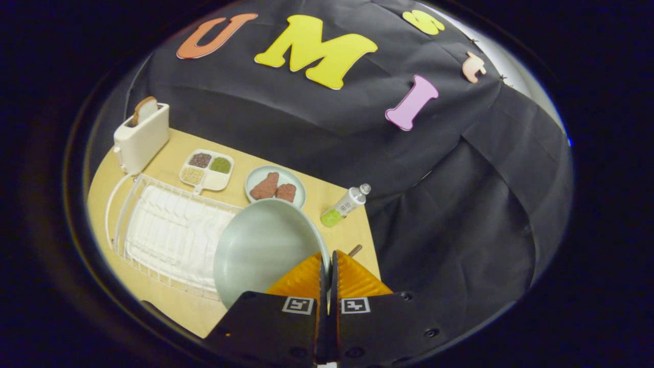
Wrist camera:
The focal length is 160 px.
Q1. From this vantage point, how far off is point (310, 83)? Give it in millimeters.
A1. Depth: 451 millimeters.

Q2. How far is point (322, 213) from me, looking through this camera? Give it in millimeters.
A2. I'd estimate 584 millimeters.

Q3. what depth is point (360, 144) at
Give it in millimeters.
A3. 690 millimeters or so.

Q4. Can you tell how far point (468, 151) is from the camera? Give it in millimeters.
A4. Looks like 635 millimeters.

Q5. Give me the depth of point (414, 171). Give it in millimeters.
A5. Point (414, 171) sits about 850 millimeters away.

